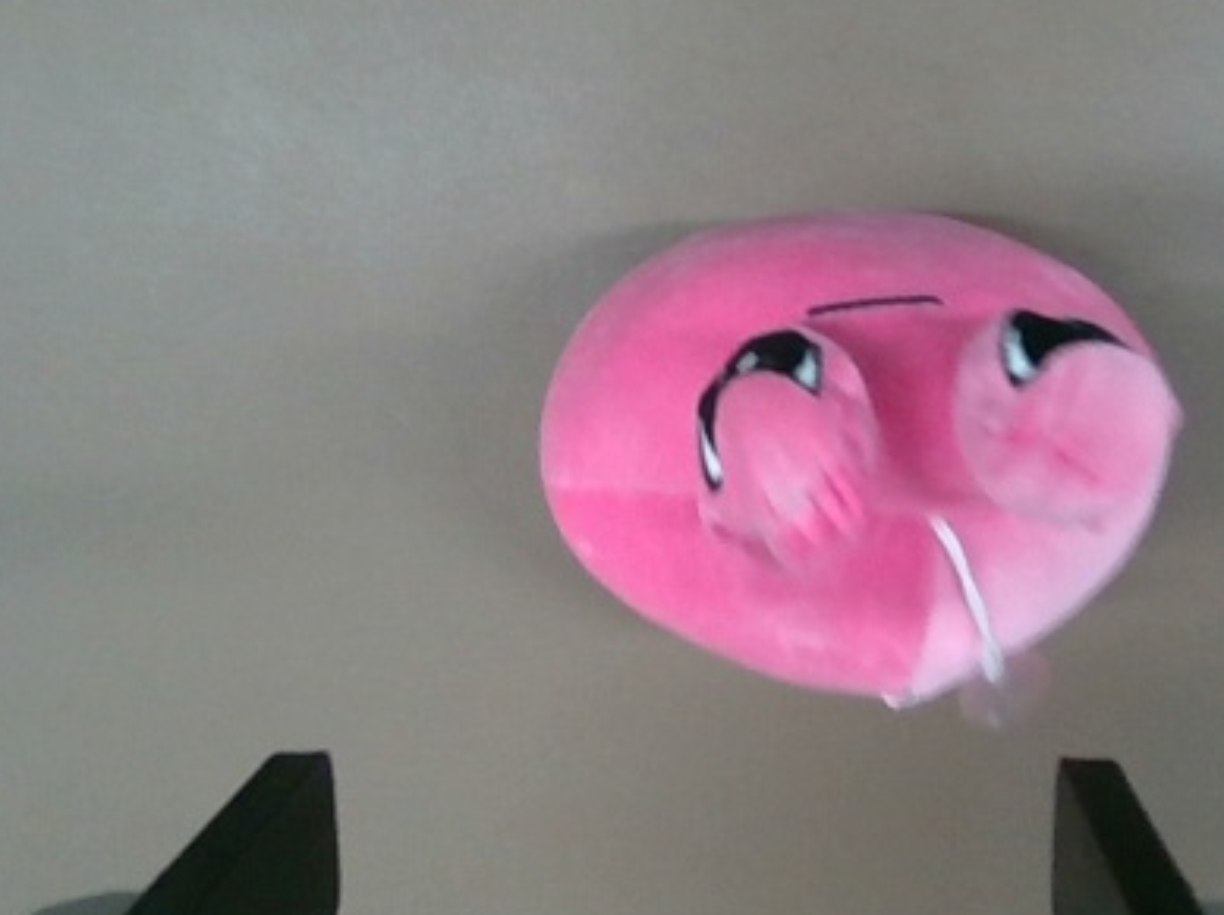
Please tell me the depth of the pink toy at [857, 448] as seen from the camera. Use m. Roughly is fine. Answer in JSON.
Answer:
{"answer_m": 0.27}
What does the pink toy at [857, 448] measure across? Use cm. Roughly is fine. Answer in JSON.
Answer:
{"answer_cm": 17}
